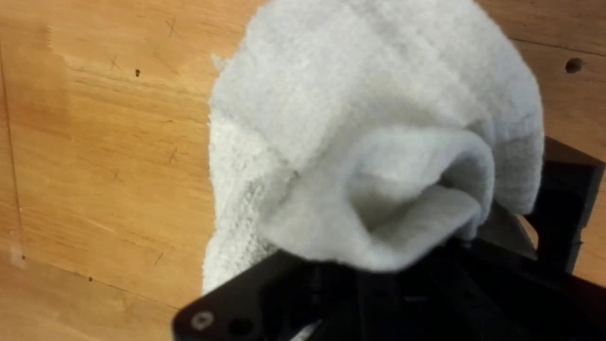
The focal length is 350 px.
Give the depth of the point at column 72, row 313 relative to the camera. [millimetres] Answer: approx. 401 mm
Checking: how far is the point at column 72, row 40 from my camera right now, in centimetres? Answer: approx. 30 cm
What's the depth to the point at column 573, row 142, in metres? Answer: approx. 0.23 m
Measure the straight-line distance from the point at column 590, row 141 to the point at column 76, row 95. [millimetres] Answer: approx. 409 mm
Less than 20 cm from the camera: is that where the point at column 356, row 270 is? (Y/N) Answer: Y
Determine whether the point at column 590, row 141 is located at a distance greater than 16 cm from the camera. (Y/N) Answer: Y
